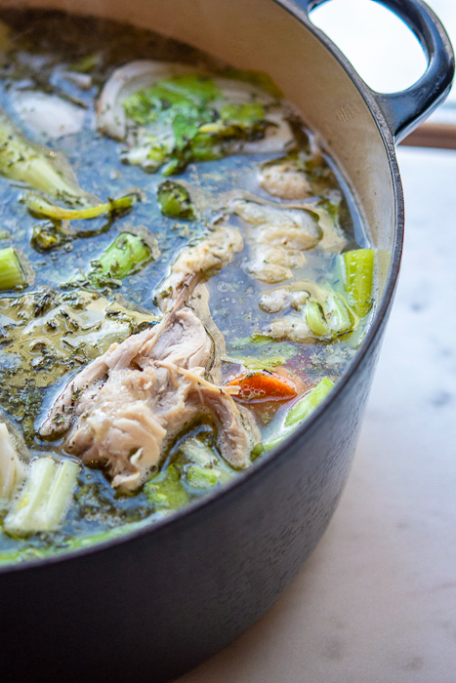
<question>Is the leek slice near (x=43, y=498) farther from the camera than the green vegetable piece near (x=76, y=214), or is it the other way around?</question>
<answer>The green vegetable piece</answer>
<question>Is the cooked chicken meat near (x=157, y=384) more than 160 mm in width?</question>
<answer>Nope</answer>
<question>Determine the length of the green vegetable piece near (x=76, y=214). (in millimeters)</question>
<answer>~61 mm</answer>
<question>what depth is the cooked chicken meat near (x=157, y=384) at
(in millimeters)</question>
<answer>~457 mm</answer>
